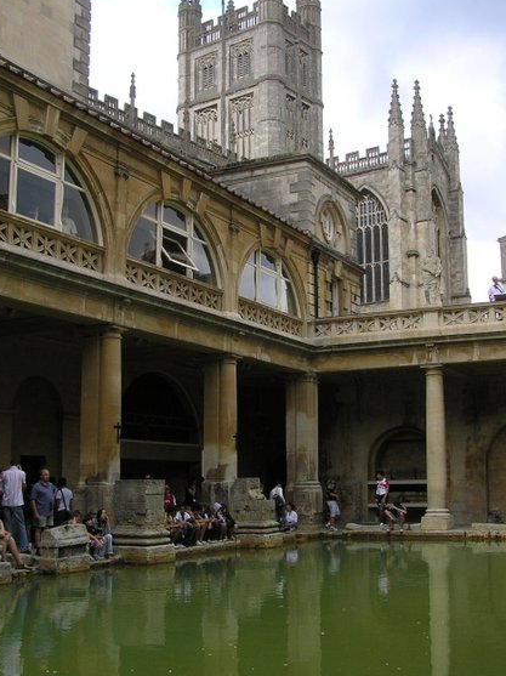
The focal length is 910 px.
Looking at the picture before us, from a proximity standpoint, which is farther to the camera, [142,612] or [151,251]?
[151,251]

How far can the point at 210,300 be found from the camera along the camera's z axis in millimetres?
22591

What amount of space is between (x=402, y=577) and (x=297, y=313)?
13642 mm

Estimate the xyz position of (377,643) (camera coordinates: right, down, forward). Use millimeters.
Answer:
(1176, 2877, 8545)

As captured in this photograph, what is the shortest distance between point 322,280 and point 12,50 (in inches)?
480

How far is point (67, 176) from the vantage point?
18.5m

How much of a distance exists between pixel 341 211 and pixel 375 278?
39915 millimetres

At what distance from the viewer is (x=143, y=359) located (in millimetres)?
24688

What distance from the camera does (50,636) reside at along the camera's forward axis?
29.5 feet

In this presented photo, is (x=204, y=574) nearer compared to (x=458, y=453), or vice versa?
(x=204, y=574)

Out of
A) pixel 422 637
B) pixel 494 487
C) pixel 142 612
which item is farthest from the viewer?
pixel 494 487

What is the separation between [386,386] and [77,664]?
2282 centimetres

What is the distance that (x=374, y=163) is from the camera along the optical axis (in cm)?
7249

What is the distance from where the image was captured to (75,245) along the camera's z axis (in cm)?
1820

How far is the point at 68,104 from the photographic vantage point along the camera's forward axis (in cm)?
1802

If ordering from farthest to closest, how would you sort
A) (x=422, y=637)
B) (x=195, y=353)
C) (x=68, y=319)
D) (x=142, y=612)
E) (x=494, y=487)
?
(x=494, y=487)
(x=195, y=353)
(x=68, y=319)
(x=142, y=612)
(x=422, y=637)

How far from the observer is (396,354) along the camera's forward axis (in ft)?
84.9

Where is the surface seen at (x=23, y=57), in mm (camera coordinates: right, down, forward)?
(-5400, -6602, 21438)

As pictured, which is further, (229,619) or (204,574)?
(204,574)

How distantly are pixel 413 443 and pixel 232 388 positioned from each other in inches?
366

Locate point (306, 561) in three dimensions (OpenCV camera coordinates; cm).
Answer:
(102, 425, 1730)

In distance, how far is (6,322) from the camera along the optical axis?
1967 centimetres

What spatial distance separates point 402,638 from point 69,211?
1226cm
